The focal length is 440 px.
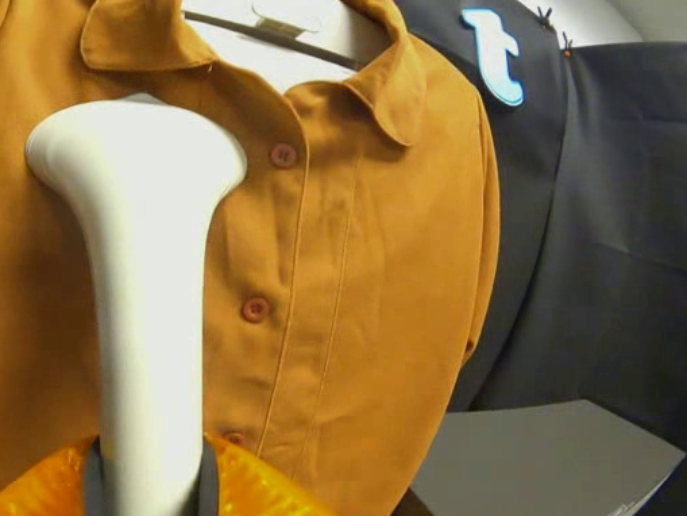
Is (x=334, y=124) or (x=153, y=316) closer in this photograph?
(x=153, y=316)

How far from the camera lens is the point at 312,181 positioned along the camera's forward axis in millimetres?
253

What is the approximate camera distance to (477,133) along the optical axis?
338mm

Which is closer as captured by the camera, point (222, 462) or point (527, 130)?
point (222, 462)

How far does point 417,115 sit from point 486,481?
13.89 inches

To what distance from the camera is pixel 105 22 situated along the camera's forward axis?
182 mm

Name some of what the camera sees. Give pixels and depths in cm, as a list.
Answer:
- mustard-brown collared shirt [362, 287]: 27.5 cm

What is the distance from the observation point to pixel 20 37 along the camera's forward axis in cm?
16.6

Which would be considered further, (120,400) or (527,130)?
(527,130)

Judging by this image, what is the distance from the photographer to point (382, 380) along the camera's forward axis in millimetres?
289

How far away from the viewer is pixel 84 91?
187 mm

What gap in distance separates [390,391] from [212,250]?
0.538ft

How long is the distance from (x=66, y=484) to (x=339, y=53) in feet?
1.006

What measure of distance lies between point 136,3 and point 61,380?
0.791ft

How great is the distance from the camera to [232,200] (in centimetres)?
23.0

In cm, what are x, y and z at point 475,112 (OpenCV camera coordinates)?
(12.1, -13.1, 34.3)

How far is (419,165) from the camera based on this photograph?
296 millimetres

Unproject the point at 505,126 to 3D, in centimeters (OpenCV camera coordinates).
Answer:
(39.5, -31.8, 92.1)
